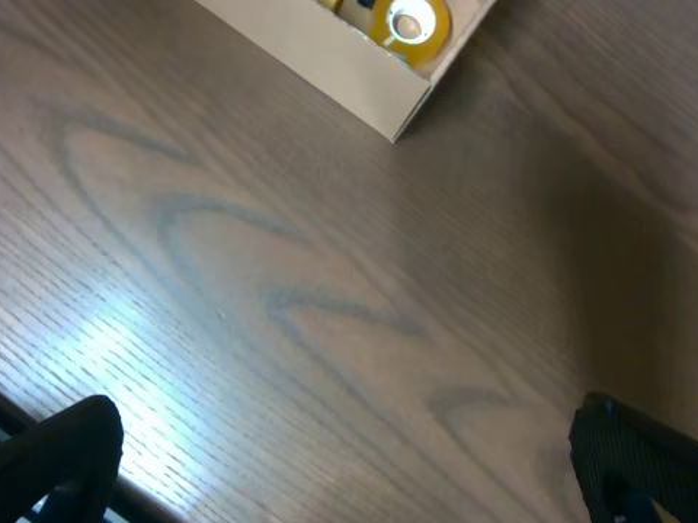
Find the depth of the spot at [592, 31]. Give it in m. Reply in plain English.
From the lens, the spot at [592, 31] is about 0.364 metres away.

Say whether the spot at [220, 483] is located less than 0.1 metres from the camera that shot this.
No

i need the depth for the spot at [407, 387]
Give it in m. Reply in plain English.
The spot at [407, 387] appears at a camera distance of 0.332 metres.

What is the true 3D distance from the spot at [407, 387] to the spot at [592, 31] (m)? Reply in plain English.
The real-world distance between the spot at [407, 387] and the spot at [592, 31] is approximately 0.305 metres.

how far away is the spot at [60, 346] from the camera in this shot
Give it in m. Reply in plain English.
The camera's distance to the spot at [60, 346] comes out to 0.305 metres.

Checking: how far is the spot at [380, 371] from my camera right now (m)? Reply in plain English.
From the viewpoint of this photo, the spot at [380, 371] is 0.330 metres away.

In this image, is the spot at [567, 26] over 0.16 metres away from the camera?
Yes

